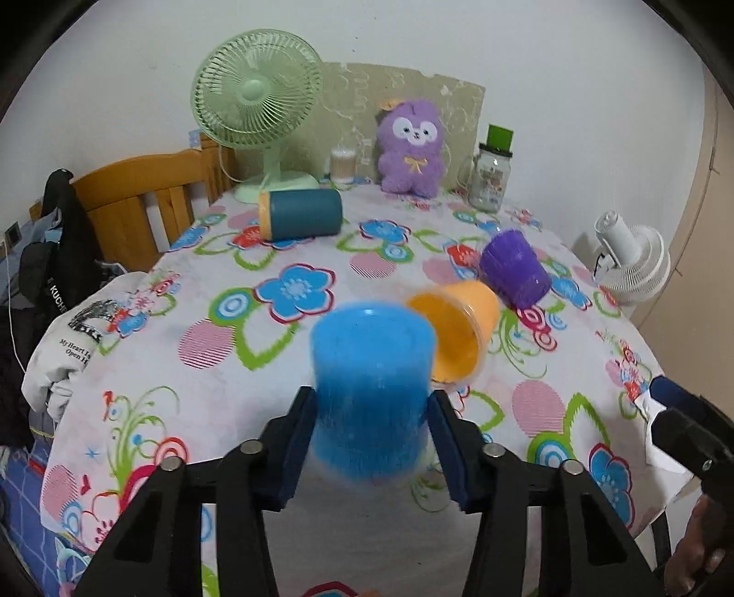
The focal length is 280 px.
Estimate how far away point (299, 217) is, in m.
0.334
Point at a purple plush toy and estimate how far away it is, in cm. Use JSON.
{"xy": [411, 133], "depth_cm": 46.4}
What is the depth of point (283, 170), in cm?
57.3
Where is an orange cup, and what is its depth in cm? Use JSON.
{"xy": [462, 312], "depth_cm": 17.3}
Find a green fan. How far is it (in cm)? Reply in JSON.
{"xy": [235, 98], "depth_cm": 28.5}
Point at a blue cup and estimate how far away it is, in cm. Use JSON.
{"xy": [350, 363], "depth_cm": 11.6}
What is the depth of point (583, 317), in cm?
29.3
